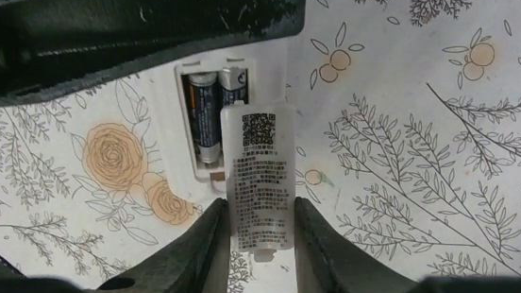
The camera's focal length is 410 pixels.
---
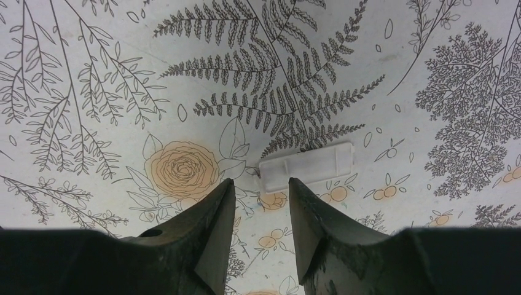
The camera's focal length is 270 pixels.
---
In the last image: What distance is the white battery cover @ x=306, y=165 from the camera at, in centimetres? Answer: 15.5
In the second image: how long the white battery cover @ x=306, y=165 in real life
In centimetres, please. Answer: 5.6
